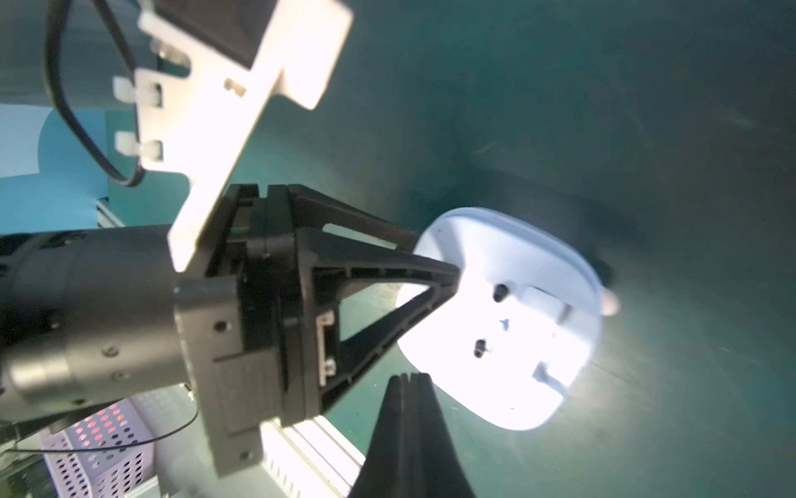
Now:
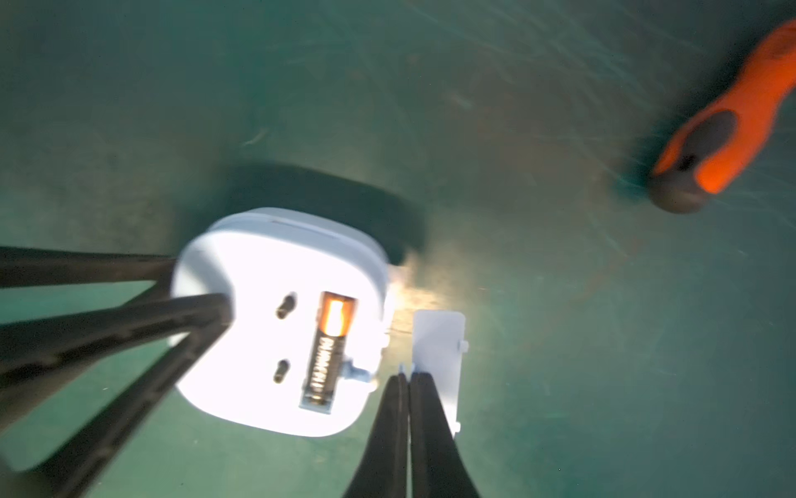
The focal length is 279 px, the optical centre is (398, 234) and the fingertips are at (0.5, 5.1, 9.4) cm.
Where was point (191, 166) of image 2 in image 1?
[429, 166]
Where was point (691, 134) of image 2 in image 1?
out of view
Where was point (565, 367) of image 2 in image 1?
out of view
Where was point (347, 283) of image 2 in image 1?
[566, 288]
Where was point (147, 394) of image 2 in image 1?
[403, 323]
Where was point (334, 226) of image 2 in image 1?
[549, 235]
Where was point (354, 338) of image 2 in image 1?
[556, 346]
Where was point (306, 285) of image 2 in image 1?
[524, 278]
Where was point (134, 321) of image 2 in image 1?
[414, 264]
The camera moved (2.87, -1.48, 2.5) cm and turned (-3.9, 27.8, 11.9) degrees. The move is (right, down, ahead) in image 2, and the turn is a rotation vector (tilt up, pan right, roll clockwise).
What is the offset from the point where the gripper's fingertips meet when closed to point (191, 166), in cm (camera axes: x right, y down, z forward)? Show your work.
Same point in image 1: (429, 166)
Lens distortion: small
Corrected for the turn = (429, 166) rotated by (3.9, -27.8, -11.9) degrees = (269, 148)
Parallax in x = 269 - 191 = 78 px
Pixels from centre = 269 - 398 = -129 px
Depth = (focal length · move right - pixels from centre · move ahead) / parallax = (279 · 2.87 - (-129) · 2.5) / 78 = (800.73 - (-322.5)) / 78 = 1123.23 / 78 = 14.4 cm
Right of the camera ≈ -10.7 cm
Down from the camera ≈ -3.3 cm
From the fingertips = (right, down, depth) - fingertips = (-10.7, -3.3, 14.4) - (0.5, 5.1, 9.4) = (-11.2, -8.4, 5.0) cm
Is that point where the fingertips would close? no
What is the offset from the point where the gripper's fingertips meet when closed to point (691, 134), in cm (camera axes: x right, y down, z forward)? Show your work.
Same point in image 1: out of view, so can't triangulate
Depth ≈ 12.7 cm
Right of the camera ≈ 13.4 cm
Down from the camera ≈ -4.2 cm
From the fingertips = (right, down, depth) - fingertips = (13.4, -4.2, 12.7) - (0.5, 5.1, 9.4) = (12.9, -9.3, 3.3) cm
Is that point where the fingertips would close? no
